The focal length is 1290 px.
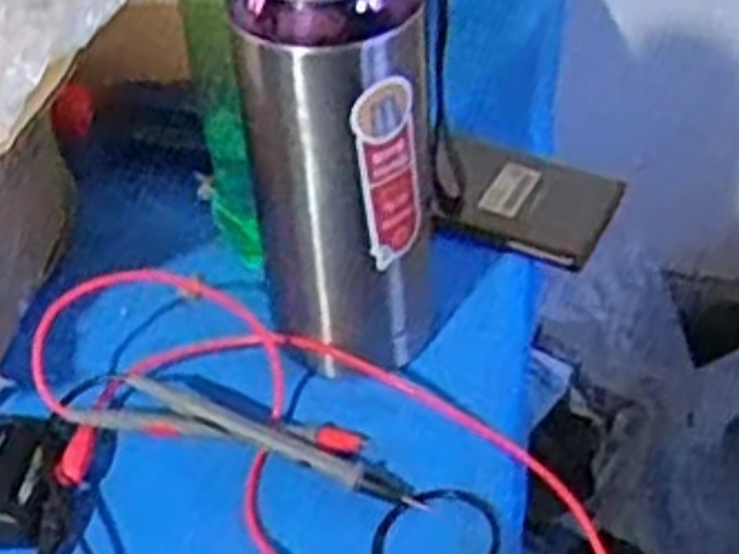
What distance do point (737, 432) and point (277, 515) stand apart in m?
0.64

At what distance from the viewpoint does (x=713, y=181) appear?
1.30 m

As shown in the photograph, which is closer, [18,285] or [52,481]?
[52,481]

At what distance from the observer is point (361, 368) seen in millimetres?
589

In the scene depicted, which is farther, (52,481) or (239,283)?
(239,283)

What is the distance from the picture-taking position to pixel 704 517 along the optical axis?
3.565 ft

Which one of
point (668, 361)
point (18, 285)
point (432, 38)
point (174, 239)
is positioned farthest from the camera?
point (668, 361)

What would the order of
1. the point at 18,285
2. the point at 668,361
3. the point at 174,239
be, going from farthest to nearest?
the point at 668,361
the point at 174,239
the point at 18,285

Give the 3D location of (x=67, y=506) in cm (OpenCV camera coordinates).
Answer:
(-12.9, 9.8, 54.6)

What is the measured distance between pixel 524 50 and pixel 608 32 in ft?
0.22

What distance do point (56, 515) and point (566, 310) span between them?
54.6 centimetres

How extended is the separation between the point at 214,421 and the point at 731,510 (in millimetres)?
659

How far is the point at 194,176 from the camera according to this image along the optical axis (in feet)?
2.37

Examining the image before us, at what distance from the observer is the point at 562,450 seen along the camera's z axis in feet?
3.44

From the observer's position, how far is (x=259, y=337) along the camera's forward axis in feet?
1.95

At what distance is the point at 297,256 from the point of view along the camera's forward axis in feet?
1.91

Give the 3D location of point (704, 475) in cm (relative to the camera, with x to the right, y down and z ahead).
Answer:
(27.5, 16.3, 108.8)

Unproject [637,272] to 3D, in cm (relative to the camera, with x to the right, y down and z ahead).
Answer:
(21.2, -0.4, 104.3)

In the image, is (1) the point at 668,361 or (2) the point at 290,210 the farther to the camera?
(1) the point at 668,361

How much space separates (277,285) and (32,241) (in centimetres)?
12.3

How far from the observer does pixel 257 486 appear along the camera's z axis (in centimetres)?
54.9

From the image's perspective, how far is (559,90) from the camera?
3.664 feet

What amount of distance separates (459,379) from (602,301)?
0.475 ft
